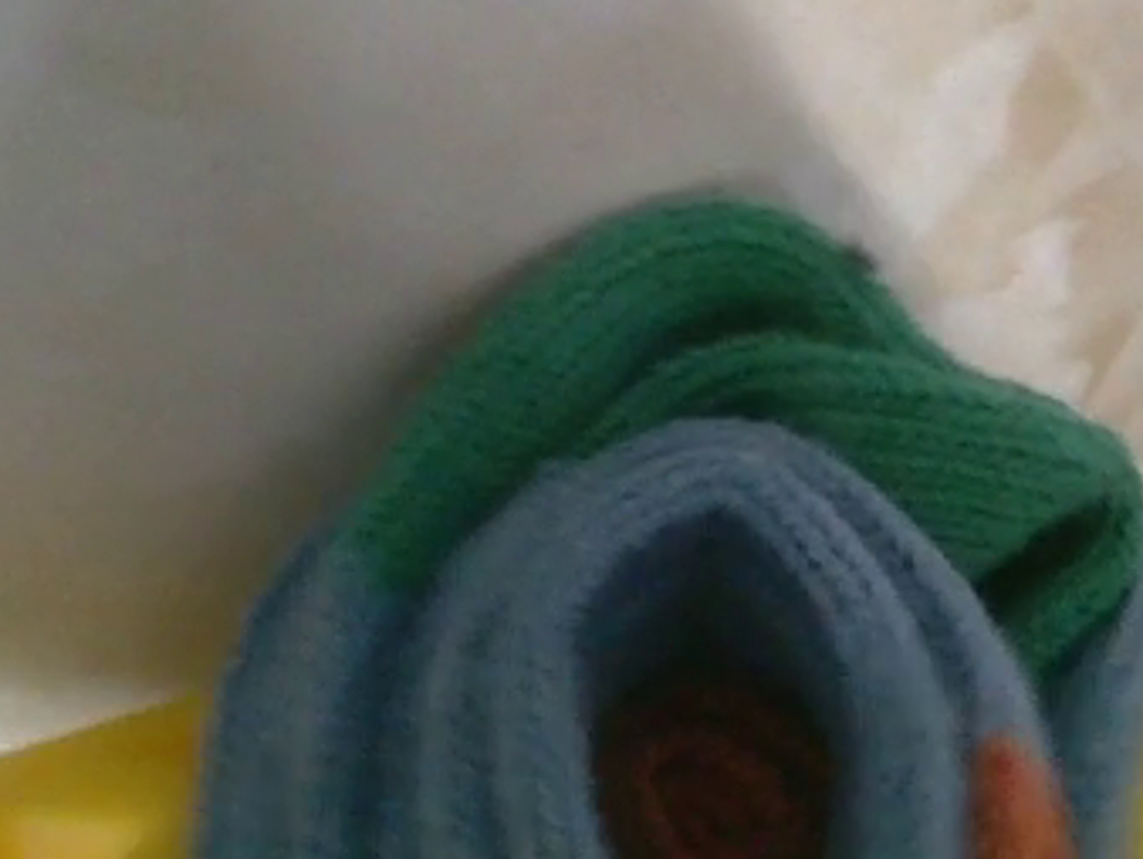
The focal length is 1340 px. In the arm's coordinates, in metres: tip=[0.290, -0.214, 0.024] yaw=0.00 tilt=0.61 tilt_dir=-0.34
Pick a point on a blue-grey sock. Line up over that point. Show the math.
Blue-grey sock: pixel (674, 583)
Going straight down, the gripper lands at: (578, 627)
Error right in the image ≈ -0.004 m
Error up in the image ≈ 0.026 m
Image right, in the arm's axes = (cos(yaw), sin(yaw)) = (cos(0.00), sin(0.00)) = (1.000, 0.000)
Image up, in the arm's axes = (-sin(yaw), cos(yaw)) = (0.000, 1.000)
Move = error right × image right + error up × image up = -0.004 × (1.000, 0.000) + 0.026 × (0.000, 1.000) = (-0.004, 0.026) m
Goal = tip + move = (0.290, -0.214) + (-0.004, 0.026) = (0.286, -0.188) m
Distance to move = √((-0.004)² + 0.026²) = 0.026 m
Lined up already (within 0.02 m)? 0.026 ≥ 0.02, so no
